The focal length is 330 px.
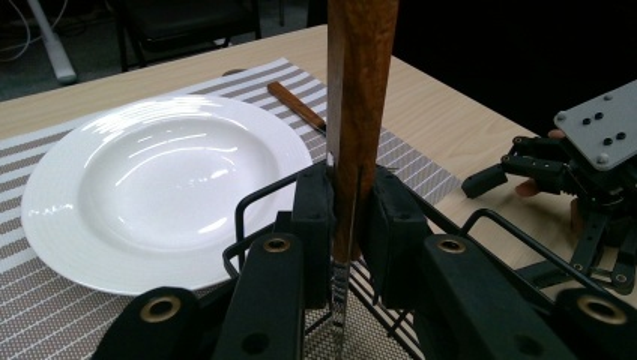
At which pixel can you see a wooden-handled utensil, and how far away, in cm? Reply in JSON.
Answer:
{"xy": [359, 113], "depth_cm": 7.8}

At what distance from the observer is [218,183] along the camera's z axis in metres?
0.288

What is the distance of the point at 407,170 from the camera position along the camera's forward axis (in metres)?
0.340

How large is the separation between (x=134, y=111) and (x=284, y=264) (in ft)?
0.976

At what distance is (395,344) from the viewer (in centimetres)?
22.0

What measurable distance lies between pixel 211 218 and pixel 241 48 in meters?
0.316

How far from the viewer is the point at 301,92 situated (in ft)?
1.367

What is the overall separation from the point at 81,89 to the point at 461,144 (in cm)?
44.4

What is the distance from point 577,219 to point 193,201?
33.2cm

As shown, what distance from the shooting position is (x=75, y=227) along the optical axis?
0.725ft

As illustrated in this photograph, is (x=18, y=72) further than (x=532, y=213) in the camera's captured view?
Yes

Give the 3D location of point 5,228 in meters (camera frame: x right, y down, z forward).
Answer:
(-0.235, 0.036, 0.243)

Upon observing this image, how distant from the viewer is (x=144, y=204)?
264 mm

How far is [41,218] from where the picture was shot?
0.706ft

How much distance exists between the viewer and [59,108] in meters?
0.344

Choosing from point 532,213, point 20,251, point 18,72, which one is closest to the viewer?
point 20,251

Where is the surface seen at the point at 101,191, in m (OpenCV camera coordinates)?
(-0.173, 0.009, 0.258)

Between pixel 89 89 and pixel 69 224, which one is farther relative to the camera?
pixel 89 89
